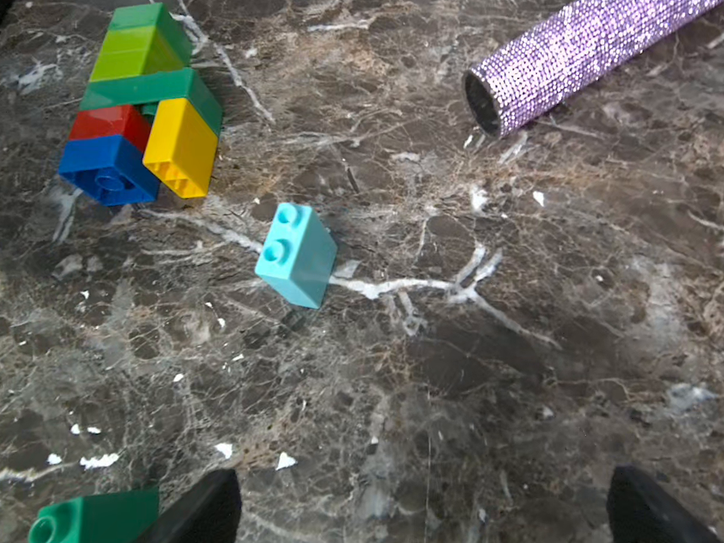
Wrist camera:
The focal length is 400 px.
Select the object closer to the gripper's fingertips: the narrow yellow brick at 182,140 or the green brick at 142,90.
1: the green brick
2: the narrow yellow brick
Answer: 2
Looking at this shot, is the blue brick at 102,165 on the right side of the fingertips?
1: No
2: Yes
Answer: 1
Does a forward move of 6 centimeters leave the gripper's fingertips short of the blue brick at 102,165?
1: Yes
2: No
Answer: 1
